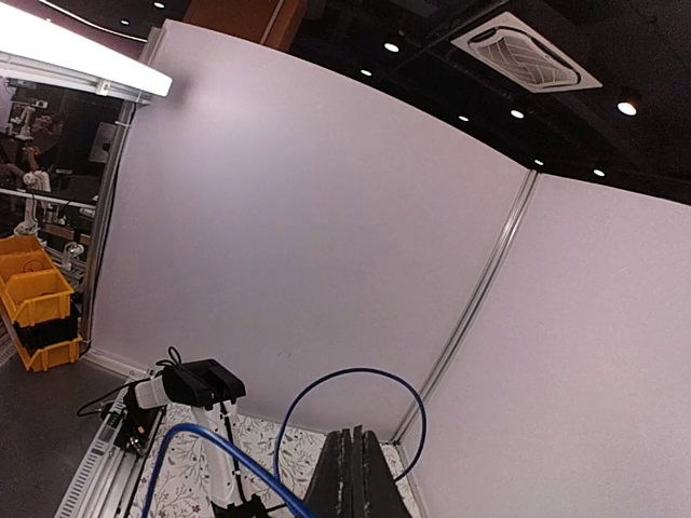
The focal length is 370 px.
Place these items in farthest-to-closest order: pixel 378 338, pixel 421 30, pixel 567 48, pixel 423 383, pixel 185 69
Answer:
pixel 421 30 > pixel 567 48 > pixel 423 383 > pixel 378 338 > pixel 185 69

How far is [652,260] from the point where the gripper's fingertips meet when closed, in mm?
689

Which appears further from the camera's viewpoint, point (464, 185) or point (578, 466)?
point (464, 185)

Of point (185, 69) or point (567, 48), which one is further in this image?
point (567, 48)

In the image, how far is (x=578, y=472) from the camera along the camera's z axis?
50.2 cm

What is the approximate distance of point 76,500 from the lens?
471 millimetres

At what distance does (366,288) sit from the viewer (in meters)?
0.961

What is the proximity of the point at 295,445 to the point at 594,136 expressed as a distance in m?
4.253

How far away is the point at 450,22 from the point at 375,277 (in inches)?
111.06

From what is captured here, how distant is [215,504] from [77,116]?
961mm

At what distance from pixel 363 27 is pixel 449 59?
945 mm

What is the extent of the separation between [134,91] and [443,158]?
73.9 cm

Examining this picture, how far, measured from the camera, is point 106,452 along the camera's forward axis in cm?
61.7

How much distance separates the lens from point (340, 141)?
0.837 m

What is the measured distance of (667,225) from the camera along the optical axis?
486 millimetres

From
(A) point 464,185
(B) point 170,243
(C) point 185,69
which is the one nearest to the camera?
(C) point 185,69

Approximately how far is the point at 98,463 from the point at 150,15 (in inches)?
171.08

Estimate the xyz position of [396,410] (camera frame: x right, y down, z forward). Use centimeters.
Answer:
(15.9, 49.3, 110.4)

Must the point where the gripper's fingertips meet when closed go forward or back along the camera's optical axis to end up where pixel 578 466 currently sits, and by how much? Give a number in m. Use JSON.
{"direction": "forward", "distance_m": 0.413}

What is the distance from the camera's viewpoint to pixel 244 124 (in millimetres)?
791

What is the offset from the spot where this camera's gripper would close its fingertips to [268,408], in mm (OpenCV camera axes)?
(-239, 406, 939)

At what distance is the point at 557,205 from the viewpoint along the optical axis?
0.806 m

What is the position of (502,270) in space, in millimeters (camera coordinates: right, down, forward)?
(428, 37, 954)

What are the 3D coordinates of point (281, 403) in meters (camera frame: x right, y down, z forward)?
(-0.197, 0.438, 1.033)

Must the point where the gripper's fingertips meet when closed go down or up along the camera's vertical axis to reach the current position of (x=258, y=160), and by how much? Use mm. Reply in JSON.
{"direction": "up", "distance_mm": 277}

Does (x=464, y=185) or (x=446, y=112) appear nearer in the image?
(x=464, y=185)

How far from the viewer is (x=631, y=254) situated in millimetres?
562
